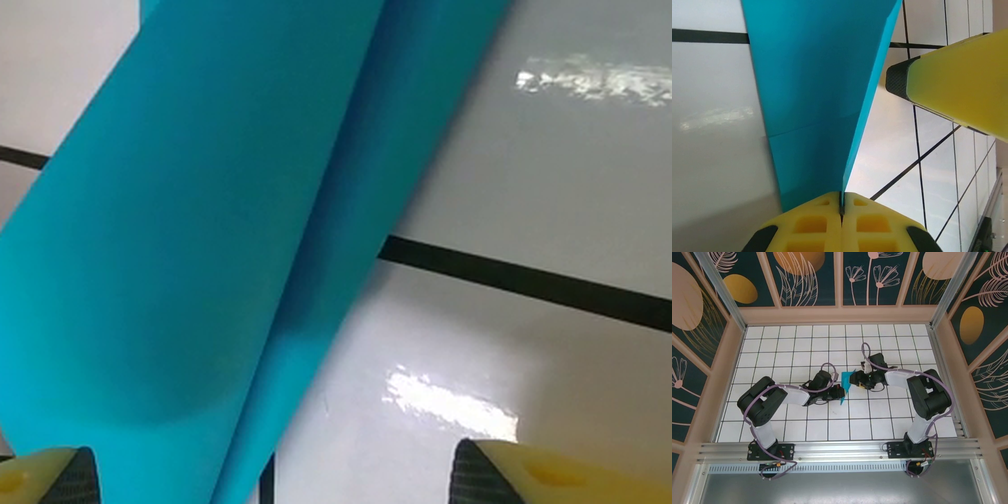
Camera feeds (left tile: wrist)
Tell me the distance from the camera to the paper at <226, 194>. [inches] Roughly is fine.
Approx. 4 inches
